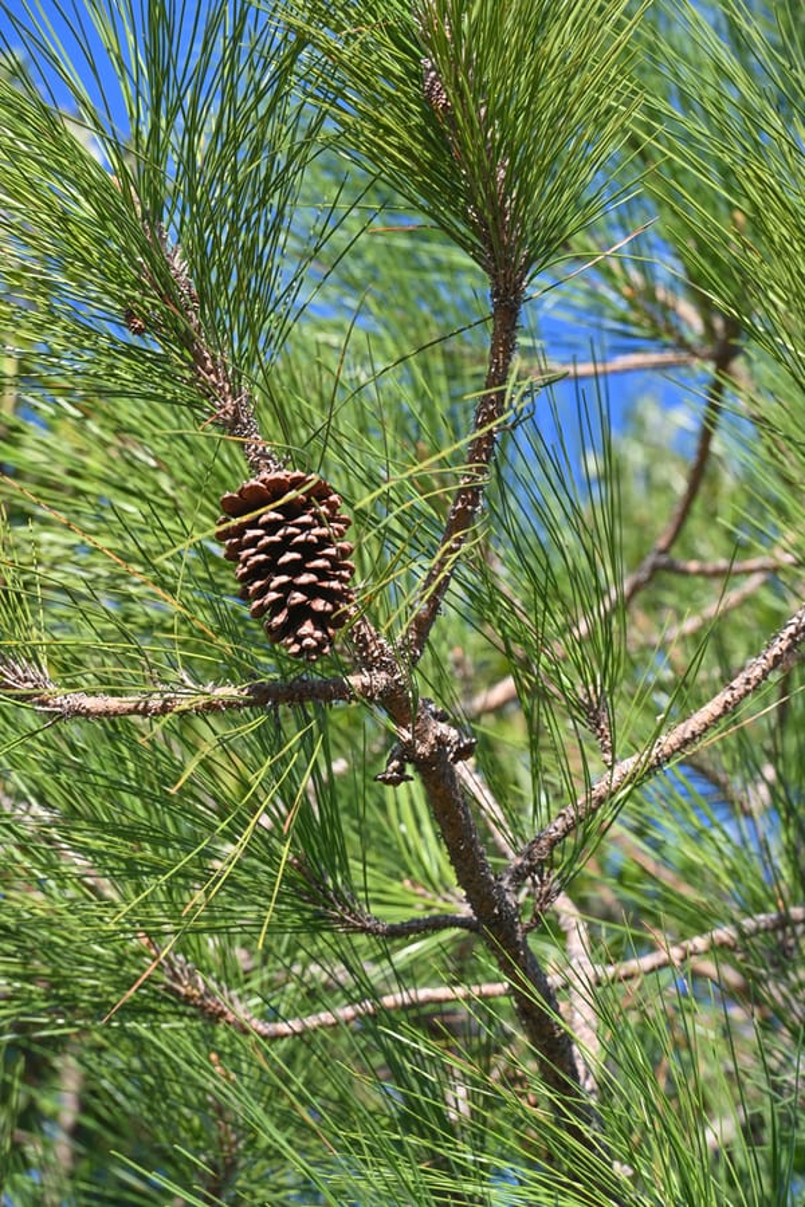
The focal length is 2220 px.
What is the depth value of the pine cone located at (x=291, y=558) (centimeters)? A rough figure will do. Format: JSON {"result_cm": 107}
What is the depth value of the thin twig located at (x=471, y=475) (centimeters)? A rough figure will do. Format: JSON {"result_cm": 110}
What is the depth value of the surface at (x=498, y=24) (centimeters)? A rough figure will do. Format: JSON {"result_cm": 110}
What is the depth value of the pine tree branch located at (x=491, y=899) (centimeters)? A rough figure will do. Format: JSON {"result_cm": 118}
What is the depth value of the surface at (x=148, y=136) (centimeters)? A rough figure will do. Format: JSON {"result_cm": 111}
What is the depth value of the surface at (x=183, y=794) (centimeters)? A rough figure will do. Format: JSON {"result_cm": 120}
